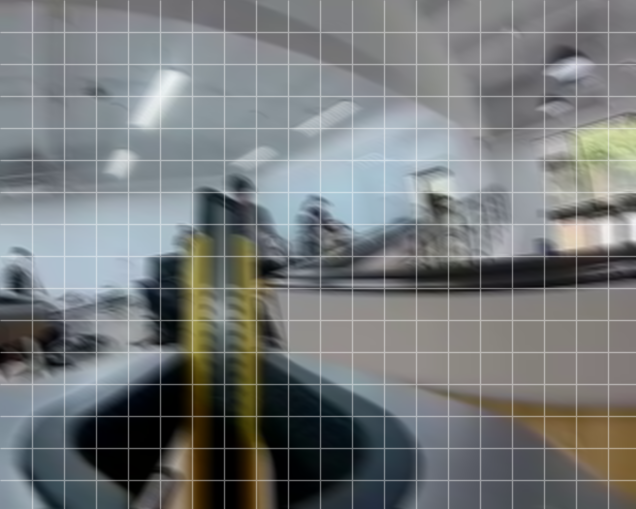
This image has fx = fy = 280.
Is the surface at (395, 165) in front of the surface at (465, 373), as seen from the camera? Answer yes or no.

no

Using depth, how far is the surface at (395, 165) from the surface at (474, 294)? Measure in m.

5.27 m

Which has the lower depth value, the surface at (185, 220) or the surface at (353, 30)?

the surface at (353, 30)

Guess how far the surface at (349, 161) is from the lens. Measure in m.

5.75 m

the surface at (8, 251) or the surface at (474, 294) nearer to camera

the surface at (474, 294)

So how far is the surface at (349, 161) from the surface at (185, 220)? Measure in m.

3.87 m

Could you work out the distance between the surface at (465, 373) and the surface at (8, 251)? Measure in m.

6.65 m

